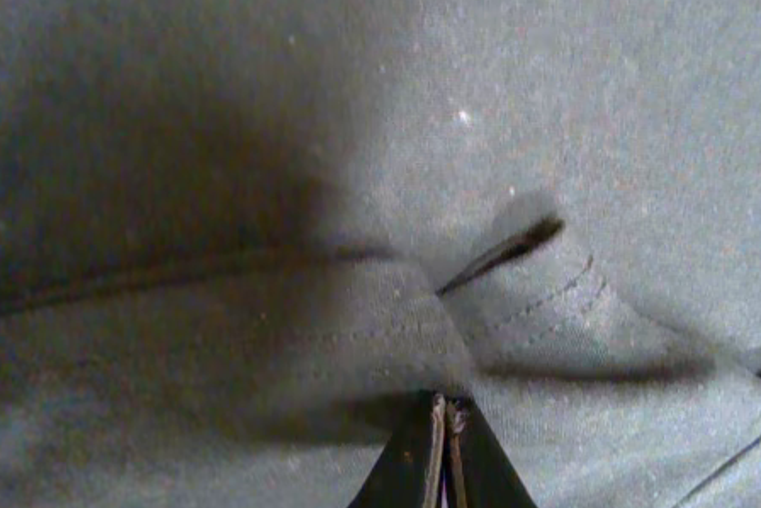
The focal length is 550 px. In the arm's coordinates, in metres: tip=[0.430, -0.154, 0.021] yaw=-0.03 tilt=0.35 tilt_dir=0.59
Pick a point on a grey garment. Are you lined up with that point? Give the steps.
Grey garment: pixel (712, 77)
Going straight down, the gripper lands at: (417, 366)
Offset right in the image ~ 0.072 m
Offset up in the image ~ 0.058 m
Image right, in the arm's axes = (cos(yaw), sin(yaw)) = (cos(-0.03), sin(-0.03)) = (1.000, -0.030)
Image up, in the arm's axes = (-sin(yaw), cos(yaw)) = (0.030, 1.000)
Move = offset right * image right + offset up * image up = 0.072 * (1.000, -0.030) + 0.058 * (0.030, 1.000) = (0.074, 0.056) m
Target = tip + move = (0.430, -0.154) + (0.074, 0.056) = (0.504, -0.098) m
Distance to move = sqrt(0.074**2 + 0.056**2) = 0.093 m
Lined up (within 0.02 m)? 0.093 >= 0.02, so no
